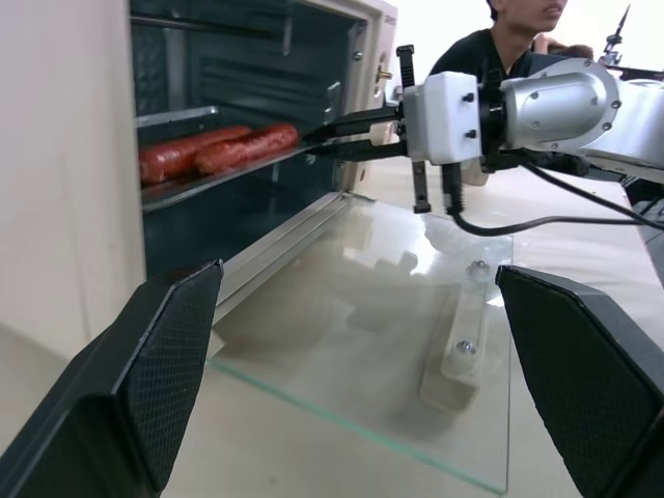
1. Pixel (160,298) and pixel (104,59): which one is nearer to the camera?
pixel (160,298)
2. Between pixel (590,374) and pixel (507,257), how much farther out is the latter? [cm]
33 centimetres
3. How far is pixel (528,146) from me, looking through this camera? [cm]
27 centimetres
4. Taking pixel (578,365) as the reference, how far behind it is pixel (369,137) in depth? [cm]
29 centimetres
